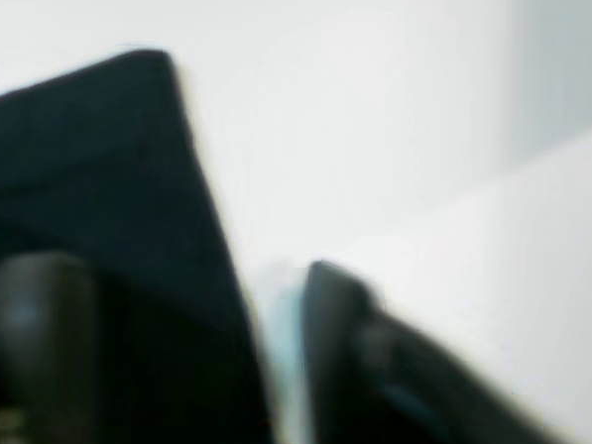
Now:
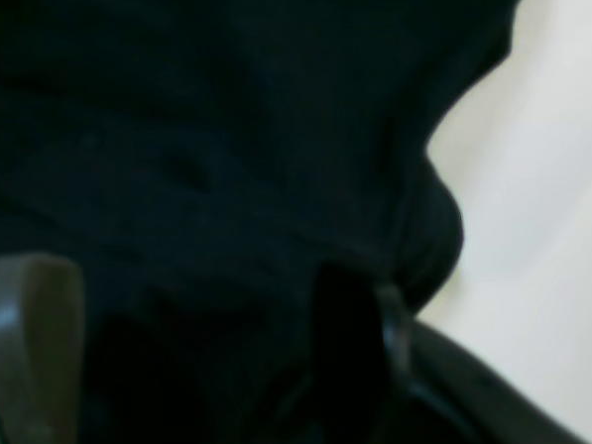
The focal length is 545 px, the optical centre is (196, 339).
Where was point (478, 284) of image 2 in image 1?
out of view
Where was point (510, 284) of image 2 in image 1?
out of view
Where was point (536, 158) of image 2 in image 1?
out of view
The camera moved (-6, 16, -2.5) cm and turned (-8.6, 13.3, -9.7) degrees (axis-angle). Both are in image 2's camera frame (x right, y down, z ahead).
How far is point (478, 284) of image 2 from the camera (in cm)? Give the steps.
In image 1: out of view, so can't triangulate
Estimated depth: about 18.9 cm
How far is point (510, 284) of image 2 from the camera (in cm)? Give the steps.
In image 1: out of view, so can't triangulate
Estimated depth: about 19.2 cm
